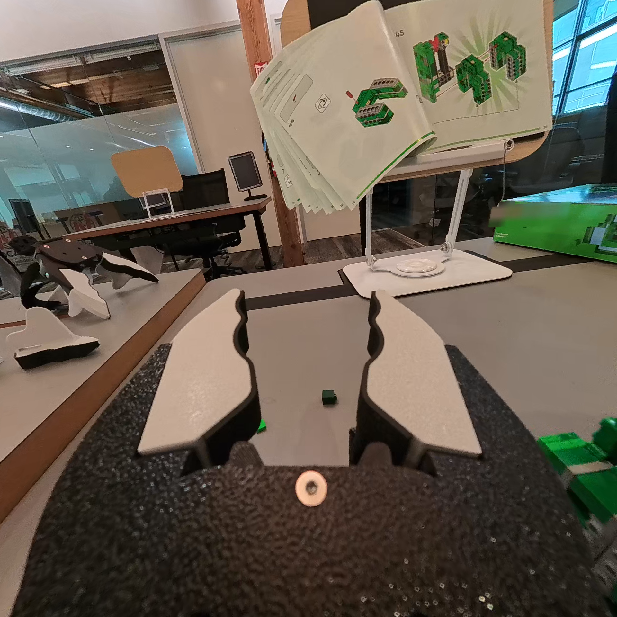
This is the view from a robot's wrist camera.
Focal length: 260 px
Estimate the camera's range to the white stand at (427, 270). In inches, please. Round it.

about 16in

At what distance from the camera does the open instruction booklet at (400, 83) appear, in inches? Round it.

about 11in

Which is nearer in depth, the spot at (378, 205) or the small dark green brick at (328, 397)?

the small dark green brick at (328, 397)

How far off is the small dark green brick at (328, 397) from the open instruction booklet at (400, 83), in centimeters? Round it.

about 33cm

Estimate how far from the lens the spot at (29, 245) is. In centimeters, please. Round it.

about 37cm

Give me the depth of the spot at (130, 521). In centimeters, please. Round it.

about 5cm

